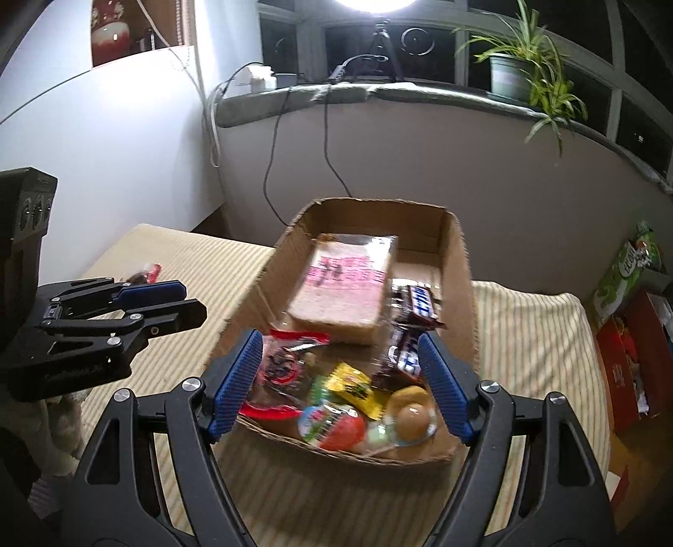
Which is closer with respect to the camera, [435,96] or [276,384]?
[276,384]

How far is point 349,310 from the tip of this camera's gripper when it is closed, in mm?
89

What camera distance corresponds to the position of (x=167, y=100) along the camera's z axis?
445 mm

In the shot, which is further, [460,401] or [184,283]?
[184,283]

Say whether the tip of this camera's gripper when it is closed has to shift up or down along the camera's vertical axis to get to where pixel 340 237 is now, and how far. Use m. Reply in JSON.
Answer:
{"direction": "up", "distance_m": 0.067}

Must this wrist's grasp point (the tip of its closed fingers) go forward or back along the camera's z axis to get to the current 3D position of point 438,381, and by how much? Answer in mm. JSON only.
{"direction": "back", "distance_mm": 42}

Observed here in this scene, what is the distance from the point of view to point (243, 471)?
14.4cm

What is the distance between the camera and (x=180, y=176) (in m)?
0.576

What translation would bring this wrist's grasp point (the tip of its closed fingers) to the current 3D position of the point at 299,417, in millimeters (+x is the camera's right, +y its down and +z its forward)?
(-28, 72, 32)

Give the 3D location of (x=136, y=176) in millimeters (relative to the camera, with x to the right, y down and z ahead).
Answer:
(-473, -209, 444)

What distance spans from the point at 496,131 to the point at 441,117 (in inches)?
4.57

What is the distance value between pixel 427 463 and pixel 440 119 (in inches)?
20.84

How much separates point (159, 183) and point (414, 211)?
1.977ft

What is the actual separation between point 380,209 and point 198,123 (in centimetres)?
61.1

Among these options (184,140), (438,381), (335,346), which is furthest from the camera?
(184,140)

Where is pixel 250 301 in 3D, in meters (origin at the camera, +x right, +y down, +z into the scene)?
(-0.073, 0.030, 0.208)

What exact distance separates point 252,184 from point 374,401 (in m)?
0.655

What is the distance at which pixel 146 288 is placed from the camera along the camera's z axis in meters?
0.151

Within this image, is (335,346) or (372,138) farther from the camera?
(372,138)

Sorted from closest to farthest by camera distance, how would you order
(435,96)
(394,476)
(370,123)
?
(394,476) < (435,96) < (370,123)

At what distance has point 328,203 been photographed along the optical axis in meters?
0.317

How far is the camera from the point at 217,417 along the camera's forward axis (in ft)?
0.207

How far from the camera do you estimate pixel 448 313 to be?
22.5 centimetres

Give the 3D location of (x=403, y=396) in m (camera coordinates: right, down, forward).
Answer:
(0.047, 0.093, 0.164)

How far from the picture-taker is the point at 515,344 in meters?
0.207

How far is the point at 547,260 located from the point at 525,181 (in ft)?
0.758

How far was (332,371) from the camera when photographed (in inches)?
8.02
